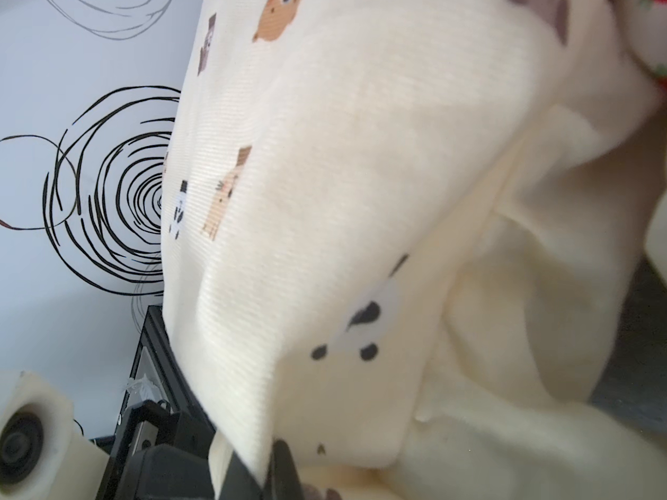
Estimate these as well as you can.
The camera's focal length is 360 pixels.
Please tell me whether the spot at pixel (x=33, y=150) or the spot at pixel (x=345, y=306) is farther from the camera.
the spot at pixel (x=33, y=150)
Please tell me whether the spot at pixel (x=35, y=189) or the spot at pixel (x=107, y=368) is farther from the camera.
the spot at pixel (x=107, y=368)
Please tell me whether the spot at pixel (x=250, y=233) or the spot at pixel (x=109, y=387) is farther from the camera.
the spot at pixel (x=109, y=387)
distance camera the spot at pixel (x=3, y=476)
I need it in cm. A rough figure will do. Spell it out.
eight centimetres
